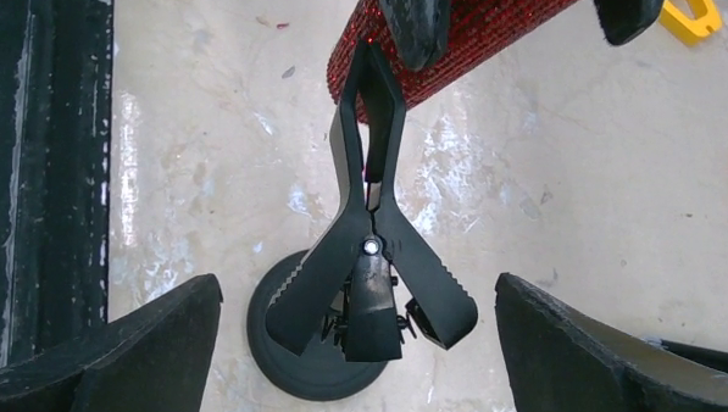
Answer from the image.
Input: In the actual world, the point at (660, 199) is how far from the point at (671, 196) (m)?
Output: 0.011
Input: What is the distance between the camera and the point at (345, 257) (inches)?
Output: 5.1
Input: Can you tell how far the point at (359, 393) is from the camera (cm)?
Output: 37.8
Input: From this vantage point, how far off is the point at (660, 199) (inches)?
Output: 17.9
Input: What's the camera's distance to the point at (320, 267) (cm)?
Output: 13.0
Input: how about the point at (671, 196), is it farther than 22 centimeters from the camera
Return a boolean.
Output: true
